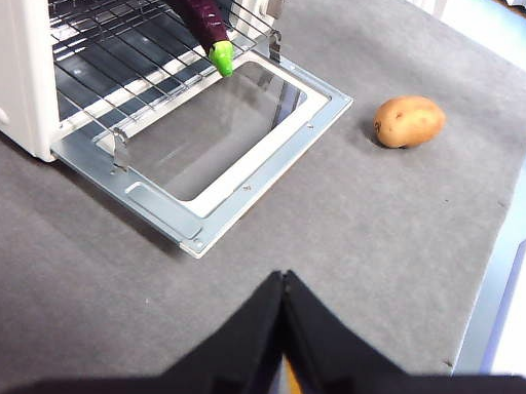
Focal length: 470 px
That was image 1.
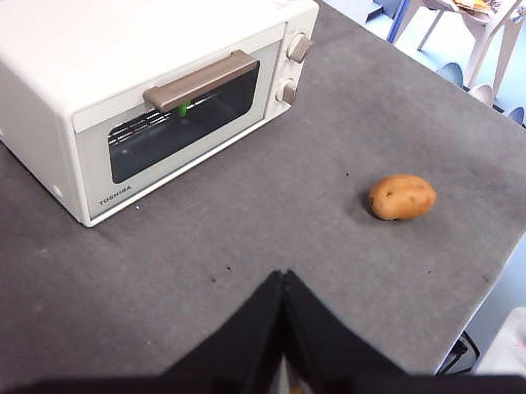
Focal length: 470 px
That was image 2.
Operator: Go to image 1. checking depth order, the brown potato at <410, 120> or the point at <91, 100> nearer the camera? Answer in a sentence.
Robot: The point at <91, 100> is closer.
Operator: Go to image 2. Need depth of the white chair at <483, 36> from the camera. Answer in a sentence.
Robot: I'd say 1.798 metres.
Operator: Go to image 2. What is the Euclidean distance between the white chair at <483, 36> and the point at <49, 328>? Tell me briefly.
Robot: ~1.862 metres
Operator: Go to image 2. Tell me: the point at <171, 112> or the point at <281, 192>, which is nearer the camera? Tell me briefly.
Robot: the point at <171, 112>
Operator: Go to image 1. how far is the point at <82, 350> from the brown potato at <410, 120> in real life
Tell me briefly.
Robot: roughly 0.419 metres
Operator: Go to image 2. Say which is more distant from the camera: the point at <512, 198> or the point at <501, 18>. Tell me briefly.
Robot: The point at <501, 18>.
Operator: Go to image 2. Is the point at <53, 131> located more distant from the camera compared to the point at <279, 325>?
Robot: yes
